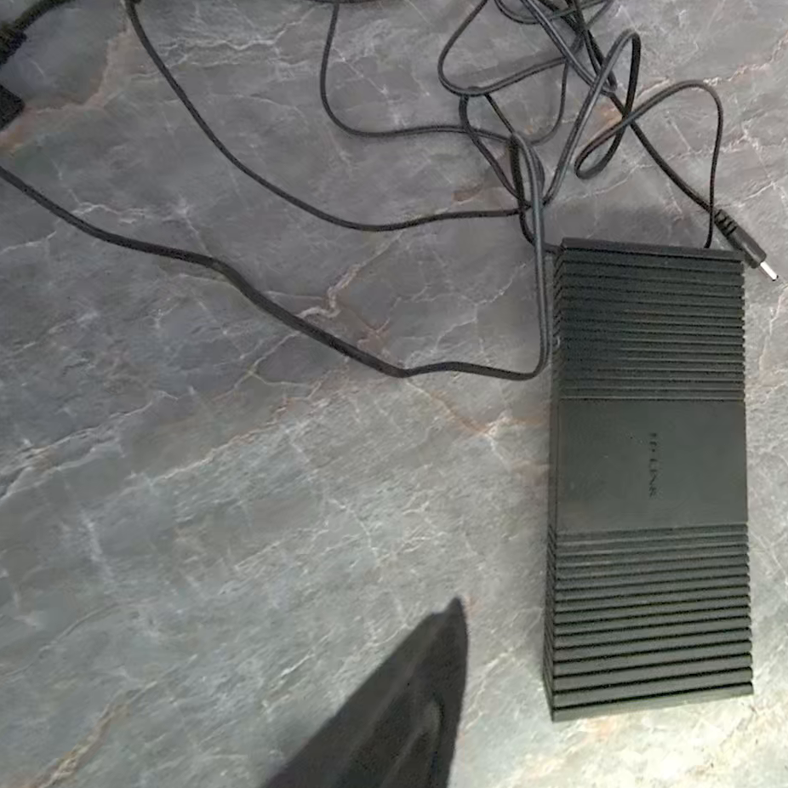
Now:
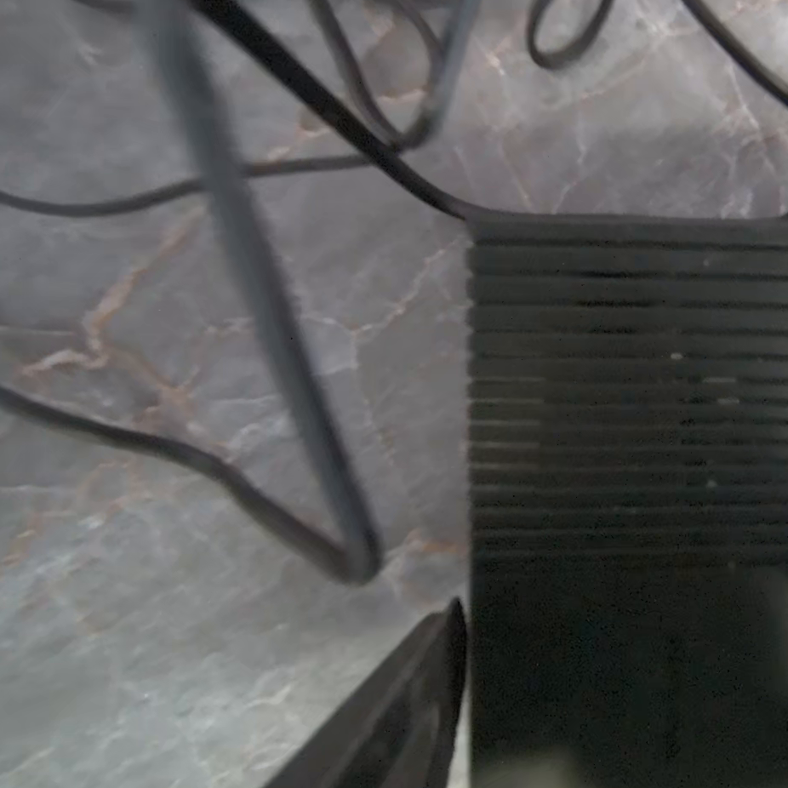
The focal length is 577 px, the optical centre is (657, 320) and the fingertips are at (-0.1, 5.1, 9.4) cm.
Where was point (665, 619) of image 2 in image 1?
[649, 427]
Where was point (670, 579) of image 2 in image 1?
[652, 408]
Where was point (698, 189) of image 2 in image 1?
[653, 239]
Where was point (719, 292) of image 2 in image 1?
[670, 276]
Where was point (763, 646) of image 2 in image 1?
[697, 440]
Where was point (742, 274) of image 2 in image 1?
[680, 269]
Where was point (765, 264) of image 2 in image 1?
[690, 265]
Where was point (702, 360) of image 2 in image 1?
[663, 307]
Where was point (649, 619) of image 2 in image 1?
[641, 427]
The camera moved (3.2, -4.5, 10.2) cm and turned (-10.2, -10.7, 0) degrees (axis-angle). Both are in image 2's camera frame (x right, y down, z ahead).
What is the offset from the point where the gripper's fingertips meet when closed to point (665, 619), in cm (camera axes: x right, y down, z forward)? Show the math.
Match in image 1: (649, 427)
Lens distortion: small
Without the rotation = (649, 427) rotated by (10.2, 10.7, 0) degrees = (757, 324)
Shift in y = 324 − 619 = -295 px
Pixels from centre = 324 − 320 = 4 px
Depth = (focal length × move down − pixels from centre × move ahead) ÷ shift = (577 × (-4.5) − 4 × 10.2) ÷ (-295) = (-2596.5 − 40.8) ÷ (-295) = -2637.3 ÷ (-295) = 8.9 cm
Right of the camera ≈ 0.1 cm
Down from the camera ≈ 4.3 cm
Offset = (right, down, depth) − fingertips = (0.1, 4.3, 8.9) − (-0.1, 5.1, 9.4) = (0.2, -0.8, -0.5) cm
Is that point where the fingertips would close? yes
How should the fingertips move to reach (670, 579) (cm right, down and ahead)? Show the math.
Match in image 1: (652, 408)
Lens distortion: small
Without the rotation = (652, 408) rotated by (10.2, 10.7, 0) degrees = (761, 305)
Shift in y = 305 − 579 = -274 px
Pixels from centre = 305 − 320 = -15 px
Depth = (focal length × move down − pixels from centre × move ahead) ÷ shift = (577 × (-4.5) − (-15) × 10.2) ÷ (-274) = (-2596.5 − (-153)) ÷ (-274) = -2443.5 ÷ (-274) = 8.9 cm
Right of the camera ≈ 0.2 cm
Down from the camera ≈ 3.7 cm
Offset = (right, down, depth) − fingertips = (0.2, 3.7, 8.9) − (-0.1, 5.1, 9.4) = (0.3, -1.4, -0.5) cm
Is that point where the fingertips would close? maybe
